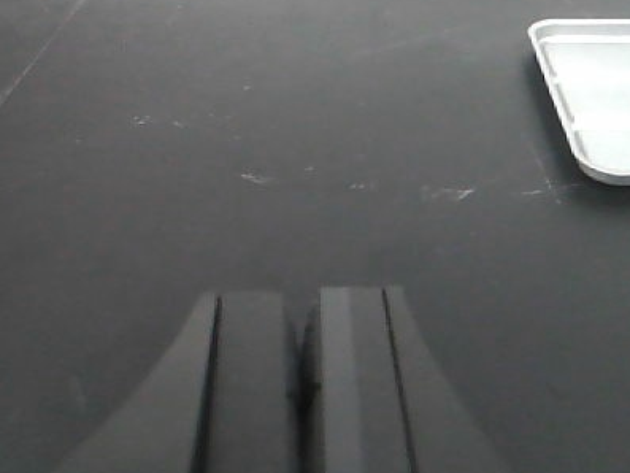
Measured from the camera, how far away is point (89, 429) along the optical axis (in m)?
0.269

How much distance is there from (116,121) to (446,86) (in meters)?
0.177

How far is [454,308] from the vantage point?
30.3cm

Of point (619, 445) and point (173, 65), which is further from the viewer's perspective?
point (173, 65)

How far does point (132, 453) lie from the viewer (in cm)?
8.1

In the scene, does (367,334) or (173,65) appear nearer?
(367,334)

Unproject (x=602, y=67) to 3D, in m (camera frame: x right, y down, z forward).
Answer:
(0.156, -0.092, 0.423)

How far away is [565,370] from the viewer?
11.10 inches

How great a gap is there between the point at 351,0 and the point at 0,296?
0.299m

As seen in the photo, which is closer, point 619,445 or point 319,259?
point 619,445

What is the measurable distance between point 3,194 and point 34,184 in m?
0.014

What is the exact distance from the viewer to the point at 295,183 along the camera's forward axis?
0.361 metres

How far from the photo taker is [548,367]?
28.3 centimetres

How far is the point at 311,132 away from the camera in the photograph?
1.280ft

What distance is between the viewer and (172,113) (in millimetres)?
405

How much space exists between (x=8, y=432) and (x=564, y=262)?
0.214 meters

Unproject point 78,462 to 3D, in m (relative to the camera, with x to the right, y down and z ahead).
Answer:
(-0.023, 0.022, 0.080)

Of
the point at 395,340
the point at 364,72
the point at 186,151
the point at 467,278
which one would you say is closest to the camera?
the point at 395,340

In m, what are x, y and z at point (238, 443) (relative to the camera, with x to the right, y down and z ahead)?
(-0.008, 0.023, 0.090)

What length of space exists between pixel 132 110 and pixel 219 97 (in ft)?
0.153

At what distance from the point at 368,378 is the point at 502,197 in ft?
0.871

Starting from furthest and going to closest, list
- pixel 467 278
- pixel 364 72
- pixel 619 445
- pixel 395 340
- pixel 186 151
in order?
pixel 364 72 → pixel 186 151 → pixel 467 278 → pixel 619 445 → pixel 395 340

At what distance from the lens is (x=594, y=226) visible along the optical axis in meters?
0.334
